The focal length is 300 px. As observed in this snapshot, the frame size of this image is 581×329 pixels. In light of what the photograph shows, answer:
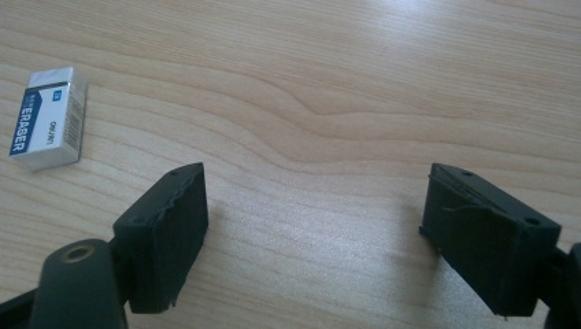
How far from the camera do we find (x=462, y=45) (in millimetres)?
147

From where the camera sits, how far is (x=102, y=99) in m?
0.13

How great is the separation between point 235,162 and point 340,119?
0.05 m

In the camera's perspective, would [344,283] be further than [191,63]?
No

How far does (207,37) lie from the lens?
151mm

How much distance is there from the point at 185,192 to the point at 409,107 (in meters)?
0.10

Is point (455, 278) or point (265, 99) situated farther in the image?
point (265, 99)

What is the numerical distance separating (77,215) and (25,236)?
0.056ft

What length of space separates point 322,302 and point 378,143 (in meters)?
0.06

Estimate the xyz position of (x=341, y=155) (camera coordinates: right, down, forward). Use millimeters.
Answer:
(20, -3, 117)

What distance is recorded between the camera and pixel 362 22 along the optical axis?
0.16 meters

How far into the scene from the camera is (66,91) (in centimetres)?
11.9

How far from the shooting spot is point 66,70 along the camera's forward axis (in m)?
0.12

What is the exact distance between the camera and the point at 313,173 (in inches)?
4.46

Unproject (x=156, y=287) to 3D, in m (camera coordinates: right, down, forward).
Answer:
(-0.028, 0.026, 0.062)

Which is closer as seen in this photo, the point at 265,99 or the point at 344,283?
the point at 344,283

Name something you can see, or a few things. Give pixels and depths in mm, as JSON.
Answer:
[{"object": "small rectangular eraser", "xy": [48, 118], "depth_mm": 112}]

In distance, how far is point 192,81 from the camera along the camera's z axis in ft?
0.45
